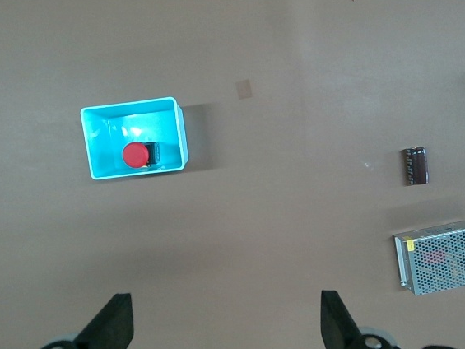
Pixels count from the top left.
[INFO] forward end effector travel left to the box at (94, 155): 33.1 cm
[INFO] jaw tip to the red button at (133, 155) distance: 35.9 cm
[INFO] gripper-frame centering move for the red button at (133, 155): Left 16.0 cm, then up 7.0 cm
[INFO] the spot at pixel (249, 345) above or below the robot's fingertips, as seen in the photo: Below
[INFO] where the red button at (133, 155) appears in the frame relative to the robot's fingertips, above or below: Above
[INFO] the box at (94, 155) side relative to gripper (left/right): Left
